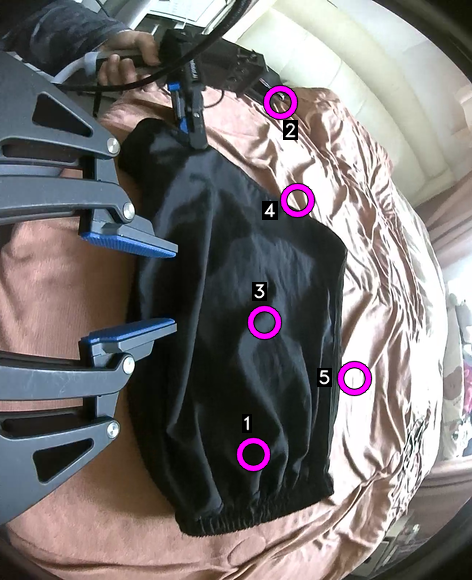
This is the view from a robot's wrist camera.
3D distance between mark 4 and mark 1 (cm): 37
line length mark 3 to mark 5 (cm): 21
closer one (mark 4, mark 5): mark 5
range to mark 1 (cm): 14
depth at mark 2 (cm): 57
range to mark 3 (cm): 19
